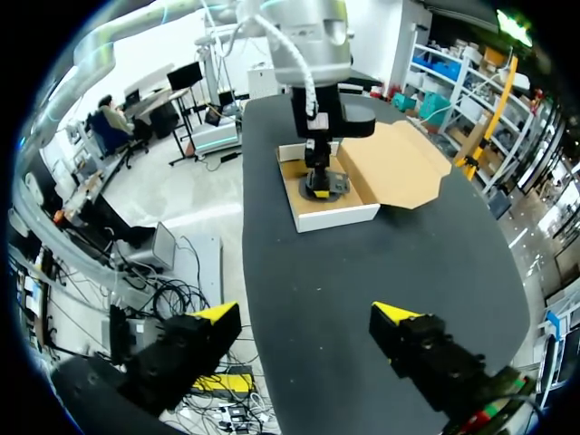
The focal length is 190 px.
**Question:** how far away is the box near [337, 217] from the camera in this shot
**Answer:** 301 mm

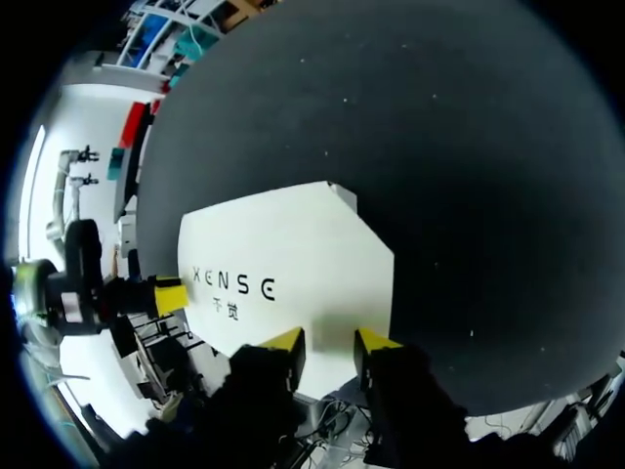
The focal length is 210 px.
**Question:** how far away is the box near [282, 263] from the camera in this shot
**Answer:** 123 mm

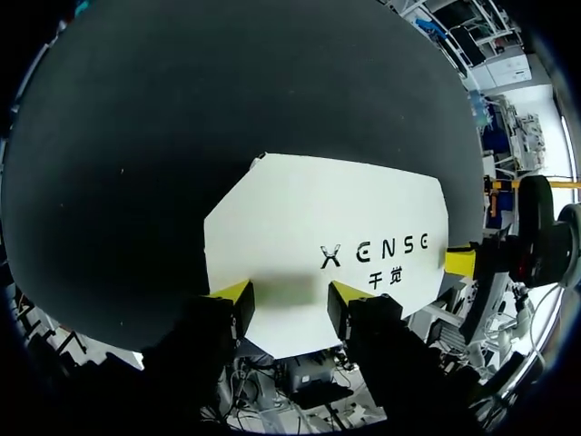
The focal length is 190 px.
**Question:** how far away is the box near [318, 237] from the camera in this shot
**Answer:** 122 mm

